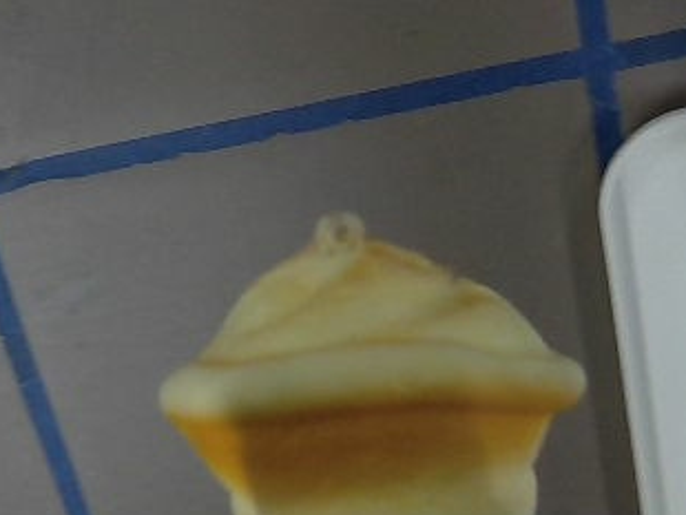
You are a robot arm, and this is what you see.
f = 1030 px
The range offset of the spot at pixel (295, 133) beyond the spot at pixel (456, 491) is 23.7 cm.
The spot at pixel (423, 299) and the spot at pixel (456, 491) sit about 2.5 cm from each other.
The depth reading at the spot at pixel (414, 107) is 36.4 cm.
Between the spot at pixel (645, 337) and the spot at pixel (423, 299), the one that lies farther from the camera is the spot at pixel (645, 337).
